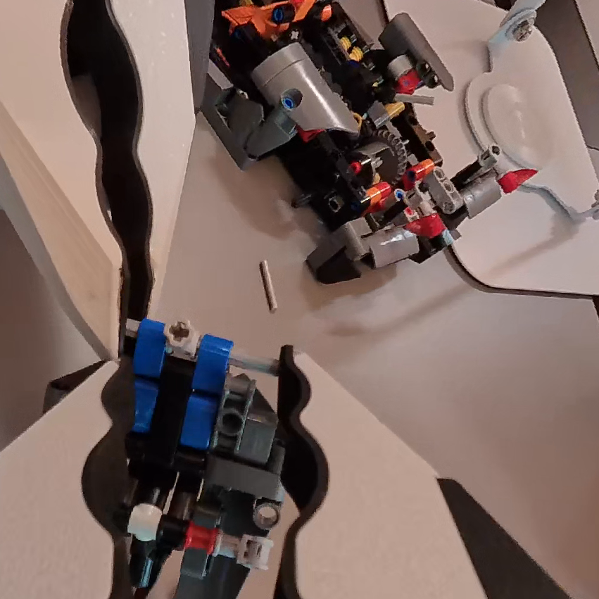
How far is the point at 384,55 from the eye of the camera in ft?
1.100

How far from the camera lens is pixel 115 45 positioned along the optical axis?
0.146 meters

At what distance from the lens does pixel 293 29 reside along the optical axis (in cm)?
29.9

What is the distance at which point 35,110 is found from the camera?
4.77 inches

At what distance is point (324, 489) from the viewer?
88 mm

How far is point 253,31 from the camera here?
29.2 centimetres
